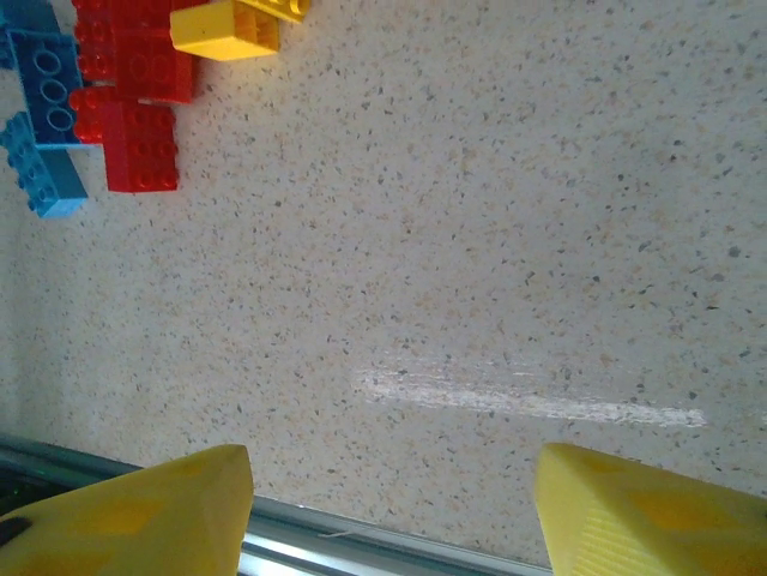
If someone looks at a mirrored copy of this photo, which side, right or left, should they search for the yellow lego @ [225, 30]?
right
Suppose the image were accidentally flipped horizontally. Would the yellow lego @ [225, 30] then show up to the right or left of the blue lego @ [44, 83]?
left
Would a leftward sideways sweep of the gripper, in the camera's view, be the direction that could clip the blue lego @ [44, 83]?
yes
